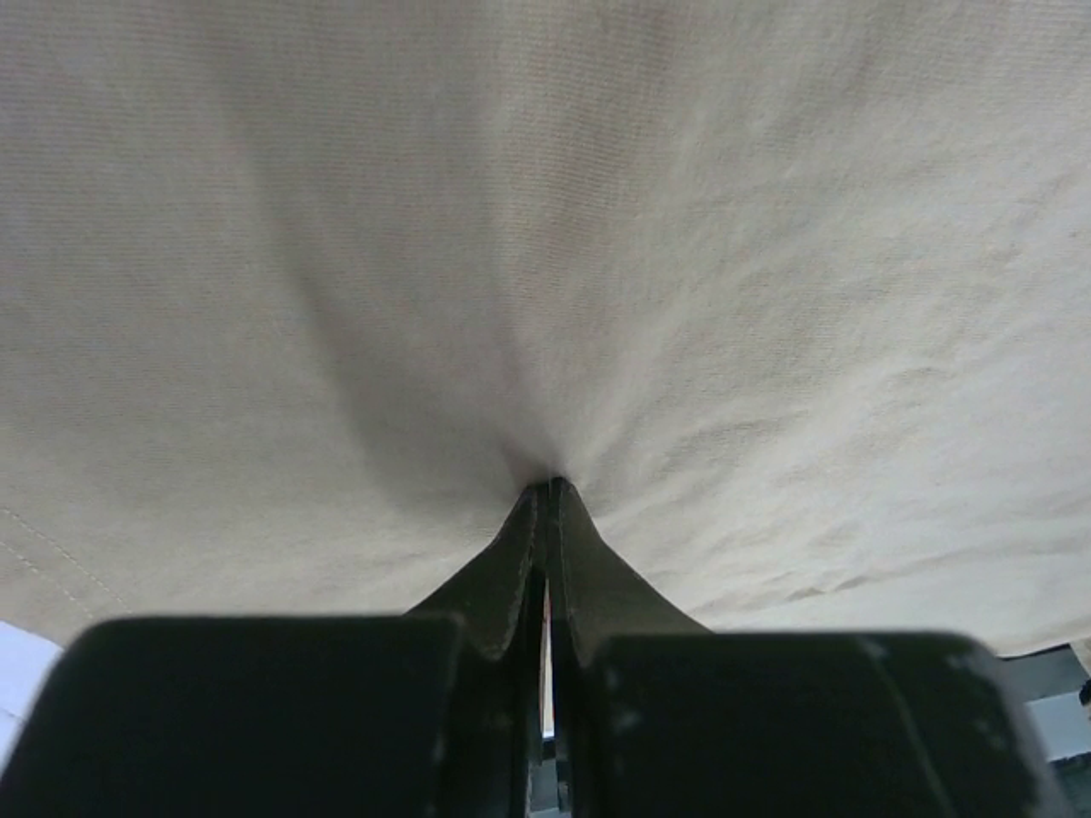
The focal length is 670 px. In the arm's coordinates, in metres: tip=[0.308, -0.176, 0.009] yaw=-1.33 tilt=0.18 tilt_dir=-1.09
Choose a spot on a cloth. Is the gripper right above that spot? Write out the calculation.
Cloth: at (362, 268)
Going straight down, the gripper lands at: (547, 494)
Offset right in the image ≈ -0.026 m
Offset up in the image ≈ 0.070 m
Image right, in the arm's axes = (cos(yaw), sin(yaw)) = (cos(-1.33), sin(-1.33)) = (0.238, -0.971)
Image up, in the arm's axes = (-sin(yaw), cos(yaw)) = (0.971, 0.238)
Move = offset right * image right + offset up * image up = -0.026 * (0.238, -0.971) + 0.070 * (0.971, 0.238) = (0.062, 0.042) m
New position = tip + move = (0.308, -0.176) + (0.062, 0.042) = (0.370, -0.134) m
Length of the move = sqrt(0.062^2 + 0.042^2) = 0.075 m
Lined up (within 0.02 m)? 0.075 >= 0.02, so no
